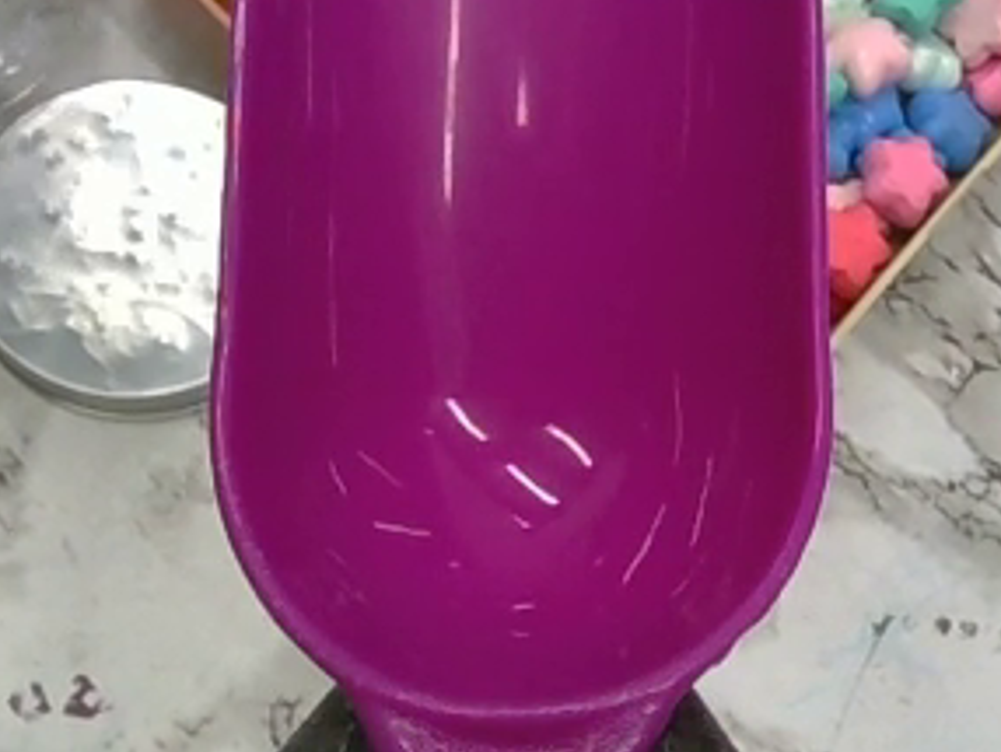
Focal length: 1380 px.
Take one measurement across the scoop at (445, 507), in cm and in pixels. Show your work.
Physical size ≈ 5.4 cm
Edges: (222, 507), (817, 507)
Apparent size = 817 - 222 = 595 px
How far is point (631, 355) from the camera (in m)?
0.145
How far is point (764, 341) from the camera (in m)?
0.135
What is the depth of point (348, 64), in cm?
14.5
